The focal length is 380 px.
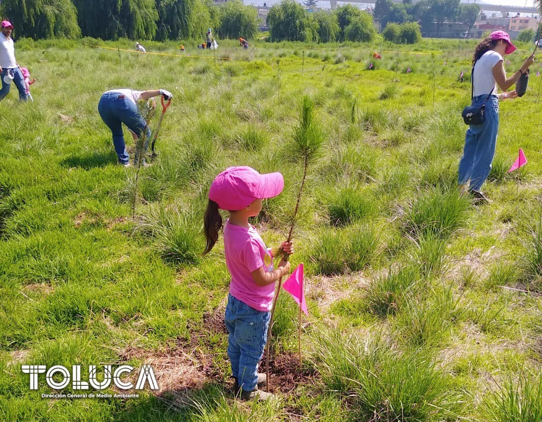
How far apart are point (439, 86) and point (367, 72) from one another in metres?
4.18

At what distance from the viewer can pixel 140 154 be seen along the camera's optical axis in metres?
3.87

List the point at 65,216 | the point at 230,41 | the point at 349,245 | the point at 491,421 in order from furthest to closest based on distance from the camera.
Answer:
the point at 230,41
the point at 65,216
the point at 349,245
the point at 491,421

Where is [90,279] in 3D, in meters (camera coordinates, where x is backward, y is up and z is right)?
(-2.97, -0.54, -1.43)

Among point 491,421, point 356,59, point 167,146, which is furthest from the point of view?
point 356,59

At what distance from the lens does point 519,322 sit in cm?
248

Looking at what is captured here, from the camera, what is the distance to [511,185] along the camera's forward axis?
4516mm

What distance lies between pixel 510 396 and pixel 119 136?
4.88 meters

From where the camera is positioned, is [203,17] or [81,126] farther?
[203,17]

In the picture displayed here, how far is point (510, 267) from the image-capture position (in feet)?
9.58

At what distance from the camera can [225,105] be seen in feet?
25.8

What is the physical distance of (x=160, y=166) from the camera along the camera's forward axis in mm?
4551

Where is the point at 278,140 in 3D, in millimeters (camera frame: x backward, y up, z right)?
(-5773, 1082, 108)

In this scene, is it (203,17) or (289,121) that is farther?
(203,17)

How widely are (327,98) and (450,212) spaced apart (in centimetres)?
610

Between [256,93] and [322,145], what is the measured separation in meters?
4.30

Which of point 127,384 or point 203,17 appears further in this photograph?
point 203,17

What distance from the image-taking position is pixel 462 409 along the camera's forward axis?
1.86 meters

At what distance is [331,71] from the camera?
51.5 feet

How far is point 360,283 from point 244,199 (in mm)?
1650

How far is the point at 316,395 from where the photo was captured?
2.07 m

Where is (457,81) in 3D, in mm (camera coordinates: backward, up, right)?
(-11953, 4126, 5926)

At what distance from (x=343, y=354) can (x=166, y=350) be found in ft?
3.71
